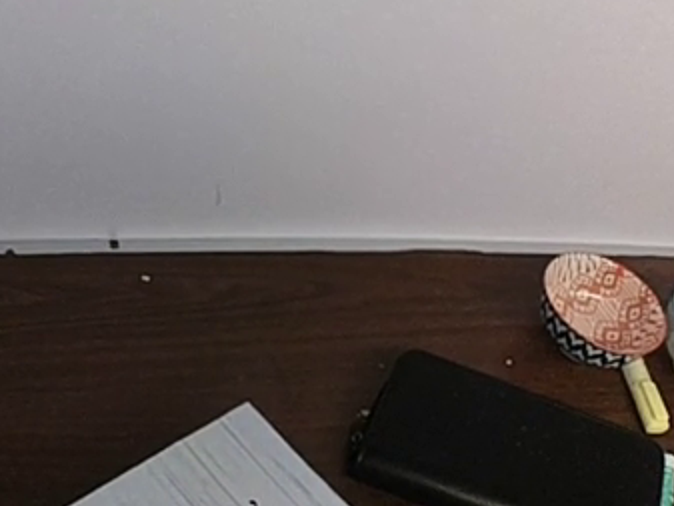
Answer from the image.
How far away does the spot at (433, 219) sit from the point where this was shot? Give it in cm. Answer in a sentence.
From the viewpoint of this photo, the spot at (433, 219) is 64.6cm away.

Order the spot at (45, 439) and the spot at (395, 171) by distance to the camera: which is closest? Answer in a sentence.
Of the spot at (45, 439) and the spot at (395, 171), the lower depth value goes to the spot at (45, 439).

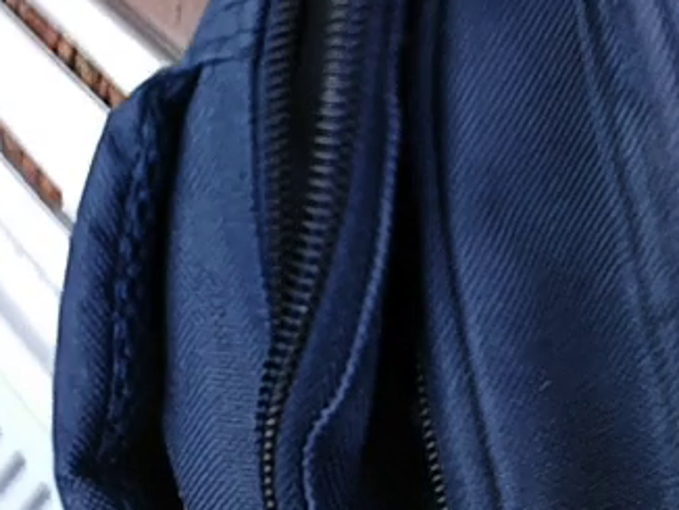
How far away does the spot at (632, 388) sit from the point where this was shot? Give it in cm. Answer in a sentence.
From the viewpoint of this photo, the spot at (632, 388) is 11.5cm away.

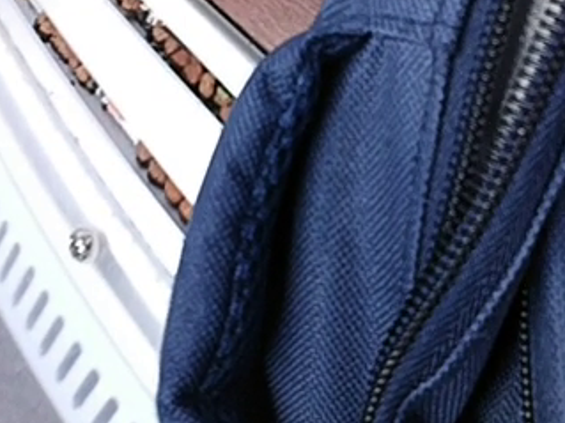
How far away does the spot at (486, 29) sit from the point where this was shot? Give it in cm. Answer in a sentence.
From the viewpoint of this photo, the spot at (486, 29) is 8.0cm away.

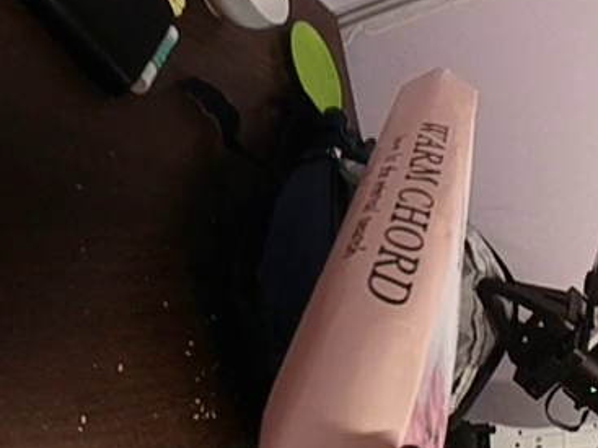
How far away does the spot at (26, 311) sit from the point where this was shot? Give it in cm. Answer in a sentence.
From the viewpoint of this photo, the spot at (26, 311) is 31.1cm away.

